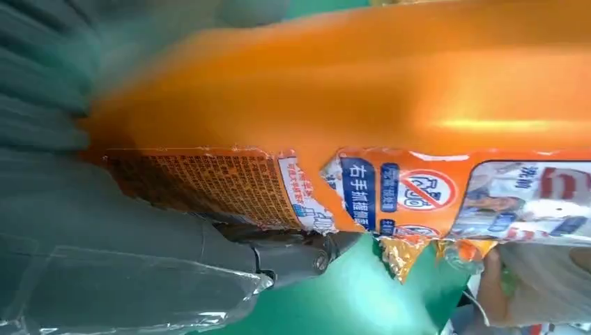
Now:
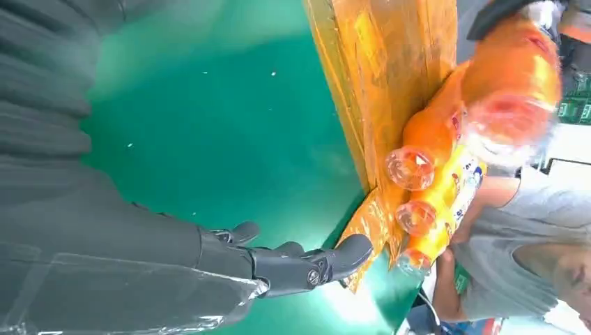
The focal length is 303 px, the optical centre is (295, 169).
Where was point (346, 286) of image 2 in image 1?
[394, 275]
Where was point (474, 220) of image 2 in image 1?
hidden
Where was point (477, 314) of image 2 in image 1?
[528, 319]
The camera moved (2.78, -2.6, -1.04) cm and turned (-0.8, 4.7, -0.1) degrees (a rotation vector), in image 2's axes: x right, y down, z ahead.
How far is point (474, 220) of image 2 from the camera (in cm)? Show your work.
In image 1: hidden, so can't triangulate
Depth ≈ 79.4 cm
